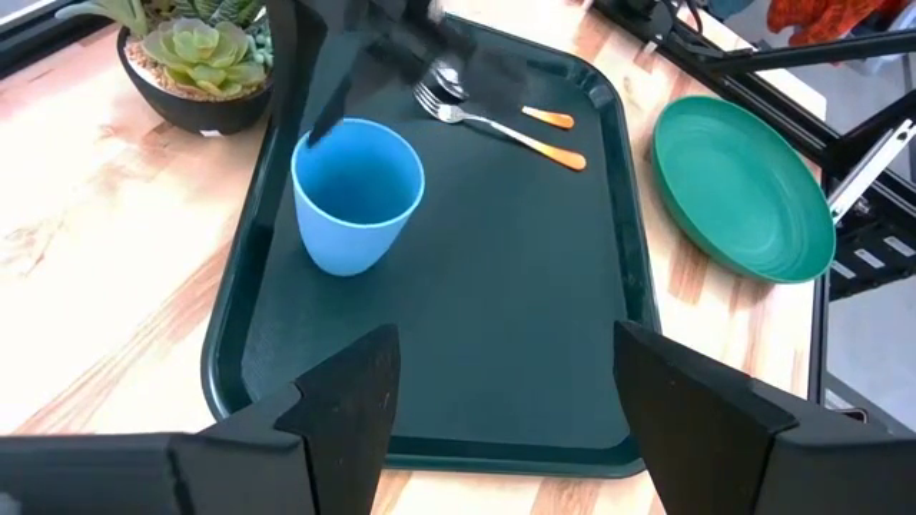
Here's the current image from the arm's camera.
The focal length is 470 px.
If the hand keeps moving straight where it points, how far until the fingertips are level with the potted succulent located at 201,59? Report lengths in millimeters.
244
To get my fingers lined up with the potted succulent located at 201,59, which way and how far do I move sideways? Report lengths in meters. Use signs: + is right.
-0.189
